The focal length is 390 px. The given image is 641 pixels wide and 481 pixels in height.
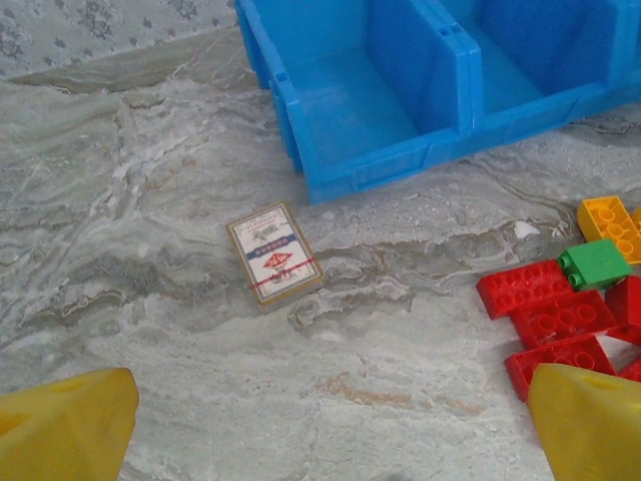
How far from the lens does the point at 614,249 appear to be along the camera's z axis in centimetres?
30.6

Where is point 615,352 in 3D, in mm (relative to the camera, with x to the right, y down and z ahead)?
(223, 85, 298)

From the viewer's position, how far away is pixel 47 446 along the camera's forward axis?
66mm

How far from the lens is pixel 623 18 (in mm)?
332

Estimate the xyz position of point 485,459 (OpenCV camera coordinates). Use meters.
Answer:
(0.111, 0.151, 0.270)

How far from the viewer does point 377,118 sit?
430 millimetres

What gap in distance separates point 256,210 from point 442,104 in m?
0.194

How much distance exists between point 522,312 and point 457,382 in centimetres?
7.3

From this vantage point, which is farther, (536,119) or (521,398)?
(536,119)

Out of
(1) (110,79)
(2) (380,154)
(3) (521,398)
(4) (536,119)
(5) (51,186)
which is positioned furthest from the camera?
(1) (110,79)

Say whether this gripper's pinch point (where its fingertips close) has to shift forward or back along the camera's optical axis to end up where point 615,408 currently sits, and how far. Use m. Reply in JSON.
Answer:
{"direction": "back", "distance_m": 0.026}

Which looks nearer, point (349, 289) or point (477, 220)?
point (349, 289)

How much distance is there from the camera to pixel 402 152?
0.338 metres

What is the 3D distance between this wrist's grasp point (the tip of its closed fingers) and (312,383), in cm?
22.1

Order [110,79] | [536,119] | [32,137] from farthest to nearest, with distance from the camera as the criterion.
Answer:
1. [110,79]
2. [32,137]
3. [536,119]

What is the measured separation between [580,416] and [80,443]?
96 mm

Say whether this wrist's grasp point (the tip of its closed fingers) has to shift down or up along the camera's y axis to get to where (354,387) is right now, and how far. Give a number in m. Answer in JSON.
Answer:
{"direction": "down", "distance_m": 0.076}

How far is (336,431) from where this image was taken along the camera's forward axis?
0.932 feet

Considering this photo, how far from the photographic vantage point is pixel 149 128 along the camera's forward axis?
448 mm

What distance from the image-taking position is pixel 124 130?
449 millimetres

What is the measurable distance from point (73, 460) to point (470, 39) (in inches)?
14.15

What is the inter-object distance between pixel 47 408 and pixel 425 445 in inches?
10.40

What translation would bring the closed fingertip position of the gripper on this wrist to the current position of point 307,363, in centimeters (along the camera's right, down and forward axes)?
(-1.5, 6.1, 21.6)

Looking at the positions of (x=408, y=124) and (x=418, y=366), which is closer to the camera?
(x=418, y=366)

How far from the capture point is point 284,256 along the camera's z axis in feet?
1.103

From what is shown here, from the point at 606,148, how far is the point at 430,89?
19.6cm

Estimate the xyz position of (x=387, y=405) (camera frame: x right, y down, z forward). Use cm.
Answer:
(4.6, 12.2, 29.0)
